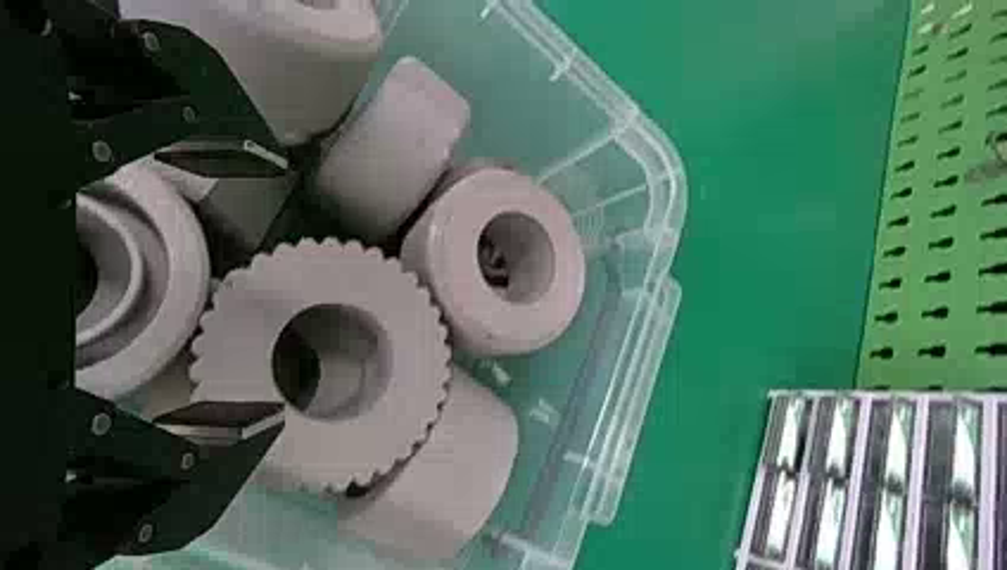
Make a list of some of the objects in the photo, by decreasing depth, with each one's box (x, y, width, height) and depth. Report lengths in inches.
1. green perforated panel: [860, 0, 147, 387], 23.1 in
2. white plastic ring: [401, 169, 183, 187], 12.4 in
3. clear plastic bin: [112, 0, 574, 570], 11.6 in
4. white plastic ring: [311, 57, 159, 188], 9.9 in
5. white plastic ring: [337, 368, 181, 195], 9.2 in
6. white plastic gear: [190, 240, 261, 254], 9.2 in
7. white plastic ring: [76, 195, 69, 152], 8.0 in
8. white plastic cylinder: [121, 0, 261, 145], 7.8 in
9. white plastic ring: [76, 164, 133, 235], 7.7 in

